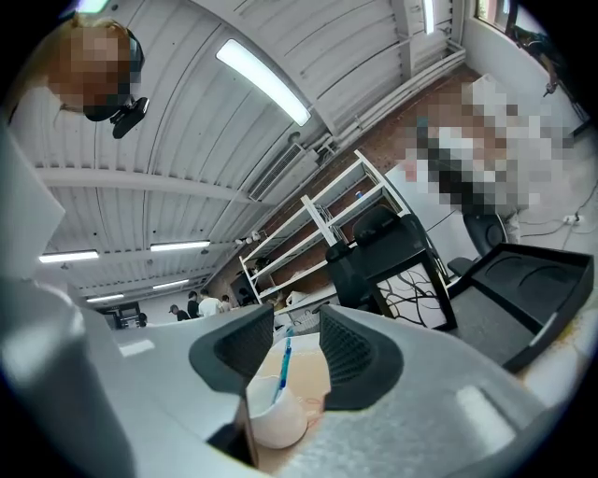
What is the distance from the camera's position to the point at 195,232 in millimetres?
2823

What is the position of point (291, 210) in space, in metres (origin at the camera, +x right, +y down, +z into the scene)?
(-0.110, -0.539, 2.962)

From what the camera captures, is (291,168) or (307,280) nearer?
(291,168)

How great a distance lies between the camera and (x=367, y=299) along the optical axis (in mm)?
867

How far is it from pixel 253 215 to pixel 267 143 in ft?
6.344

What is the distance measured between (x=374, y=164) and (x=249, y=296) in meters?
3.894

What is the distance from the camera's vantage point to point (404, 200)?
141.9 centimetres

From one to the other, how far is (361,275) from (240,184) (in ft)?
7.889

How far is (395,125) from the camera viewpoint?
1.774m

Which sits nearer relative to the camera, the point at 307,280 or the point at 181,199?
the point at 181,199

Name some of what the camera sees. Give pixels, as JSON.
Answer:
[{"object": "white cup", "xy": [277, 423]}]

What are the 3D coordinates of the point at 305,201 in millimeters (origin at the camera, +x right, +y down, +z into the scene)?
(117, -515, 2051)

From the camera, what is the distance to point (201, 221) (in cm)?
263.6

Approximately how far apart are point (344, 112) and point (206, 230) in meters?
3.705

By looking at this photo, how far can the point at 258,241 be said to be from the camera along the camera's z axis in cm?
291.9

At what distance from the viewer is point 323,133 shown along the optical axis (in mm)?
2176

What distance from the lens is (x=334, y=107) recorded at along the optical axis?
1758mm

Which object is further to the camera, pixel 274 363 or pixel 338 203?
pixel 338 203
